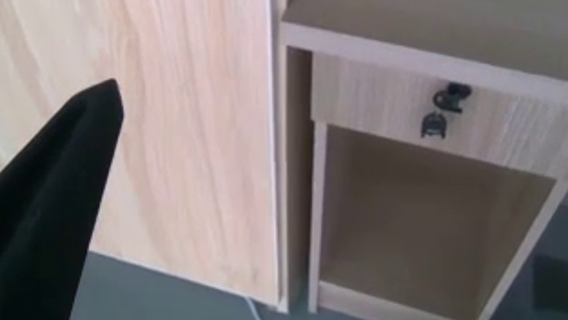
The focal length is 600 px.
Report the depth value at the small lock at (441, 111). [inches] 22.3 inches
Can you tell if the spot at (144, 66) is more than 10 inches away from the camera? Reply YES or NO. YES
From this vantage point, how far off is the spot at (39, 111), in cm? 79.8 centimetres
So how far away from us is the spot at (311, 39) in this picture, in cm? 54.4 centimetres
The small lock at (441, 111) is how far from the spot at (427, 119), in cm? 1.6 centimetres
